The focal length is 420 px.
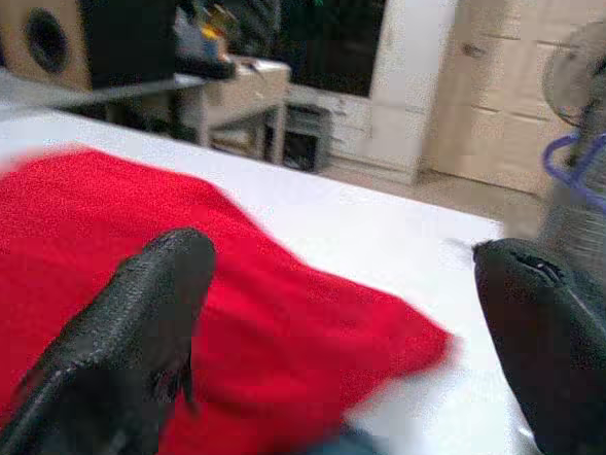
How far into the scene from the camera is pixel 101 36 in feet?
2.63

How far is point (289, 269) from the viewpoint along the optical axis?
234mm

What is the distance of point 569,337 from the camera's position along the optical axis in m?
0.07

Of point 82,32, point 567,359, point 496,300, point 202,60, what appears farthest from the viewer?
point 202,60

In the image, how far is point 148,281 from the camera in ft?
0.23

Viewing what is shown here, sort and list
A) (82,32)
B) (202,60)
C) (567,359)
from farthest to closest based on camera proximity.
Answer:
(202,60) → (82,32) → (567,359)

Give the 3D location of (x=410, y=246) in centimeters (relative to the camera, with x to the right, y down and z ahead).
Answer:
(10.7, 2.0, 41.8)

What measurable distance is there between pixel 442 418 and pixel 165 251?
0.706ft

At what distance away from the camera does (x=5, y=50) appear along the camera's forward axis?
845 mm

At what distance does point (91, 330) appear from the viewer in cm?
6.1

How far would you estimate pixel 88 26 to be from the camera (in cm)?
77.7

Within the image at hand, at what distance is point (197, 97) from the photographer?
1067 millimetres

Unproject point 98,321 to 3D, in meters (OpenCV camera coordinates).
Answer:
(-0.031, 0.014, 0.062)

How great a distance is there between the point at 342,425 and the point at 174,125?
3.237ft

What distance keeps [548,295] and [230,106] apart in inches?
46.74

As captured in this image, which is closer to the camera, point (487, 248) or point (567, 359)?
point (567, 359)

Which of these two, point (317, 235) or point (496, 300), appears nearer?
point (496, 300)

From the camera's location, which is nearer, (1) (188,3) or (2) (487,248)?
(2) (487,248)

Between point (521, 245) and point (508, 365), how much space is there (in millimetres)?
25

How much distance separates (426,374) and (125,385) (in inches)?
9.36

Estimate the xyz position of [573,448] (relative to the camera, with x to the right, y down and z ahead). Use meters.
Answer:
(0.044, 0.036, 0.067)

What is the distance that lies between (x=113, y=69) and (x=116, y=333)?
36.32 inches

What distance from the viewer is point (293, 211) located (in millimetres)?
460
